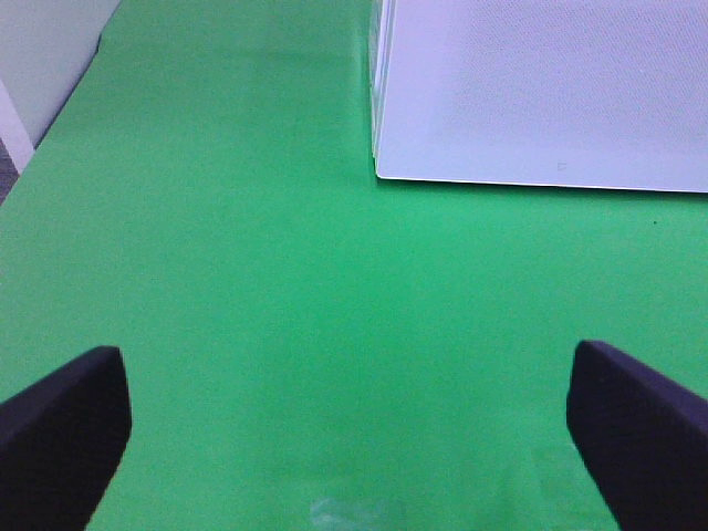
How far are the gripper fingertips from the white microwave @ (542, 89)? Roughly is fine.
404 mm

